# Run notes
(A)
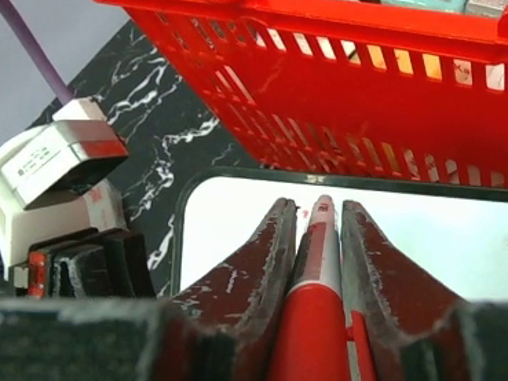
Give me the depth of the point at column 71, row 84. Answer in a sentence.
The camera sees the point at column 71, row 84 at a depth of 72.3 centimetres.
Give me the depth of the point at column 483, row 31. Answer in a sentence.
The range from the camera to the point at column 483, row 31 is 20.6 centimetres.
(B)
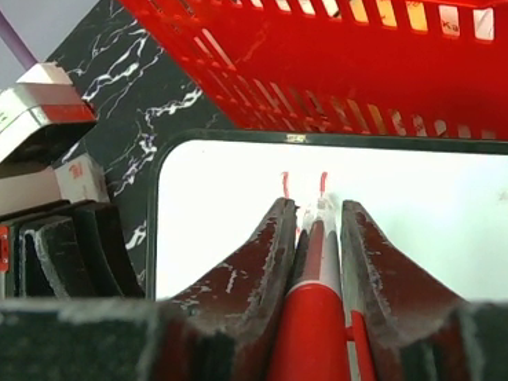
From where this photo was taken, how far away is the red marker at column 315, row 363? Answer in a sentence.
The red marker at column 315, row 363 appears at a camera distance of 7.3 centimetres.
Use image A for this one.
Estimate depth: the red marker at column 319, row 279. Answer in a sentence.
The red marker at column 319, row 279 sits 10.2 centimetres from the camera.
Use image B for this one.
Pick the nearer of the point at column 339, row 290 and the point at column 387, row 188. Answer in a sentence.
The point at column 339, row 290 and the point at column 387, row 188 differ in depth, and the closer of them is the point at column 339, row 290.
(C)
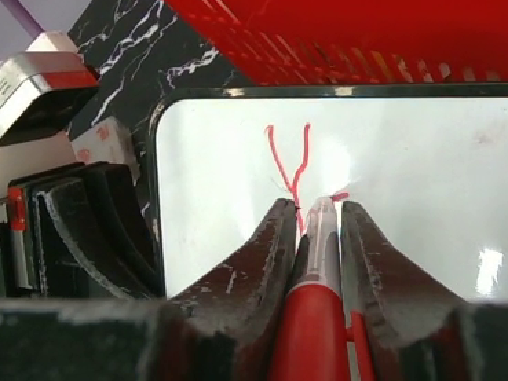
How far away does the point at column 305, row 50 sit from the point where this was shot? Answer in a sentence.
The estimated depth of the point at column 305, row 50 from the camera is 37.7 centimetres.
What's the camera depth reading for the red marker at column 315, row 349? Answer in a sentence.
The estimated depth of the red marker at column 315, row 349 from the camera is 7.7 centimetres.
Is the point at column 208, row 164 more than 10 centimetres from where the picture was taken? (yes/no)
yes
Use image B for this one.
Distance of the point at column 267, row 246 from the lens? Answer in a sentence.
The camera's distance to the point at column 267, row 246 comes out to 10.9 centimetres.
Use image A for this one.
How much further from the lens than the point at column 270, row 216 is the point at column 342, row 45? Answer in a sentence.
With the point at column 270, row 216 set to zero depth, the point at column 342, row 45 sits at 14.8 centimetres.
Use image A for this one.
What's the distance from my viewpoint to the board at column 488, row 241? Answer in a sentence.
Measured from the camera, the board at column 488, row 241 is 20.8 centimetres away.
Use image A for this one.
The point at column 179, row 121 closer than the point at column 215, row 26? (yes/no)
no
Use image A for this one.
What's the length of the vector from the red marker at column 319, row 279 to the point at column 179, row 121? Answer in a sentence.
Measured in 3D, the distance from the red marker at column 319, row 279 to the point at column 179, row 121 is 52.1 centimetres.
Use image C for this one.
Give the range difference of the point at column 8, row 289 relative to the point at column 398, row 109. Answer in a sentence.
The extra depth of the point at column 8, row 289 over the point at column 398, row 109 is 7.0 centimetres.
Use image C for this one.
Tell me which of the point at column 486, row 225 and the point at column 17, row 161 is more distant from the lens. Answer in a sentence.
Comparing the point at column 486, row 225 with the point at column 17, row 161, the object at greater depth is the point at column 17, row 161.
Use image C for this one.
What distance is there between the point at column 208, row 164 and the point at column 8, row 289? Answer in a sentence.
The estimated distance from the point at column 8, row 289 to the point at column 208, row 164 is 11.1 centimetres.
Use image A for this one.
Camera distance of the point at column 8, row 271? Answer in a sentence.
The point at column 8, row 271 has a depth from the camera of 26.3 centimetres.
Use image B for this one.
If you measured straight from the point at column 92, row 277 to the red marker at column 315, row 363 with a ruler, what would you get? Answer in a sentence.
The distance from the point at column 92, row 277 to the red marker at column 315, row 363 is 22.0 centimetres.
